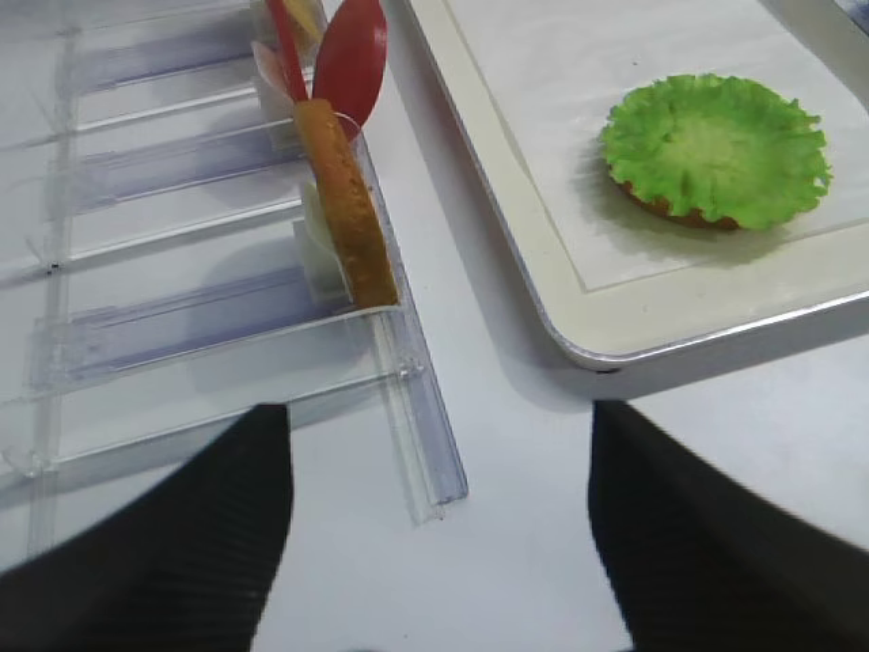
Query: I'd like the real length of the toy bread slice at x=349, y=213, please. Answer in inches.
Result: 3.6
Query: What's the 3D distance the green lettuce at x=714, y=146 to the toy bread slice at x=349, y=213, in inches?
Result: 8.4
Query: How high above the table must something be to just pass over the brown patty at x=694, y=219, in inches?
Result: 0.9
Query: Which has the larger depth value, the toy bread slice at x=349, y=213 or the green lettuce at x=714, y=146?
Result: green lettuce
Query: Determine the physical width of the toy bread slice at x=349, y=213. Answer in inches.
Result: 0.7
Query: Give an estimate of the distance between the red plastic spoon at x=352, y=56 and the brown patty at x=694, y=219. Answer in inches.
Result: 7.9
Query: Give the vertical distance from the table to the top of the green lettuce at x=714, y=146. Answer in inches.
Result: 1.1
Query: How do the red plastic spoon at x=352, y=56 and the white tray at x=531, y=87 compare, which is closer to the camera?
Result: red plastic spoon
